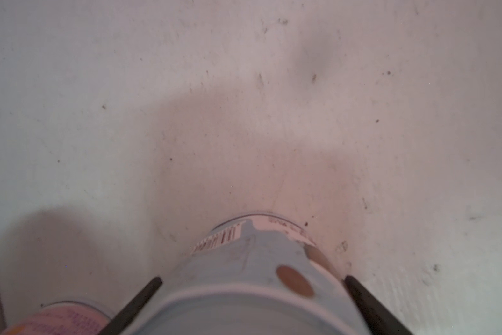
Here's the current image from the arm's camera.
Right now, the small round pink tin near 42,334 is 9.0 cm from the gripper tips.
